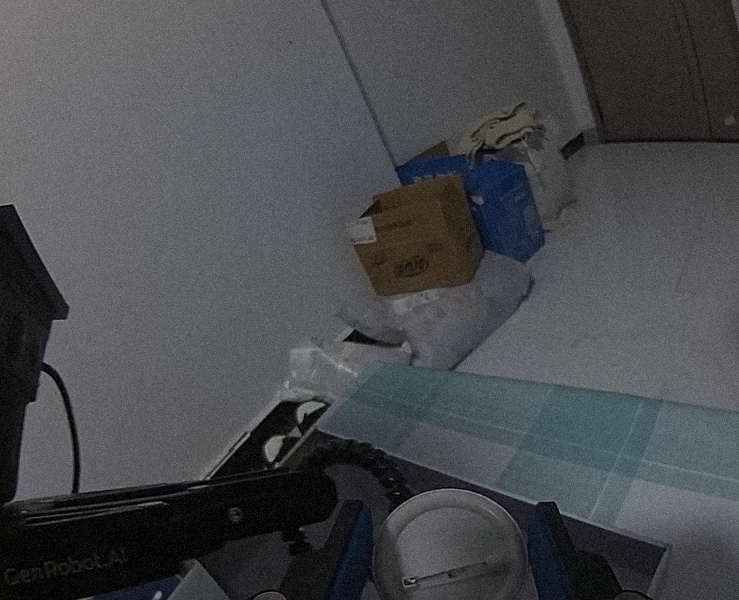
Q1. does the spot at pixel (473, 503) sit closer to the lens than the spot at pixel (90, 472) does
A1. Yep

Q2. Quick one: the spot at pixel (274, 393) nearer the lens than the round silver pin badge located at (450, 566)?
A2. Nope

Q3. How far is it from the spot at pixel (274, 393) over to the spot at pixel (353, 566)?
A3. Straight line: 41.6 in.

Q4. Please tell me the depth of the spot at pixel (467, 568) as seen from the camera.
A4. The depth is 4.0 in.

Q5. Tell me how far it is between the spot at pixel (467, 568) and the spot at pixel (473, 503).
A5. 0.7 in or so.

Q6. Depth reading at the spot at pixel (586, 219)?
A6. The camera is 55.9 in from the spot at pixel (586, 219).

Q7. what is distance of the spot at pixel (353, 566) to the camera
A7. About 3.5 in from the camera.

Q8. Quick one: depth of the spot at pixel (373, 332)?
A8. 45.4 in from the camera.

